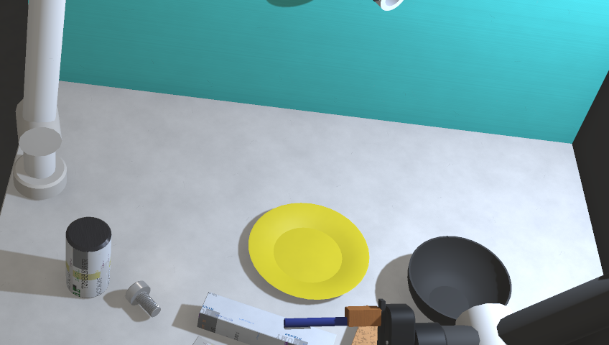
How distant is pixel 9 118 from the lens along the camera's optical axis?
311.2 centimetres

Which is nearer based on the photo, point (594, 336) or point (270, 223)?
point (594, 336)

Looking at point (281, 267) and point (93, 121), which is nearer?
point (281, 267)

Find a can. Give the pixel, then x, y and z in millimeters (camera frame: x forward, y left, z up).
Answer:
(87,256), at (1512, 315, -123)

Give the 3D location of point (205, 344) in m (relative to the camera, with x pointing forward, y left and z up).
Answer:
(1.487, 0.141, -0.246)

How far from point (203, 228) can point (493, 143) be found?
1.987 ft

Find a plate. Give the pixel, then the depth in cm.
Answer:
(309, 251), 171.9 cm

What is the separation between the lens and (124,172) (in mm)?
1775

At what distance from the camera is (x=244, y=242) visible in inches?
67.49

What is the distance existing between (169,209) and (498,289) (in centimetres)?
55.7

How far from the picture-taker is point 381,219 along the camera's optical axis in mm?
1799

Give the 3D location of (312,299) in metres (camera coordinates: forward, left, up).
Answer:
(1.636, -0.012, -0.200)

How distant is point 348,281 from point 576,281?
40.5 cm

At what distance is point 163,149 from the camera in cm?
182.6

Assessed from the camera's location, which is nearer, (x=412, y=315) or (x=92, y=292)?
(x=412, y=315)

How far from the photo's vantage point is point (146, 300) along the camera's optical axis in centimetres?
157.3

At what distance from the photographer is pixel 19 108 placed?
163.1 centimetres

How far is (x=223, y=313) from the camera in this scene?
156.4 centimetres

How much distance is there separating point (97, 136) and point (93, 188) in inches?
4.78
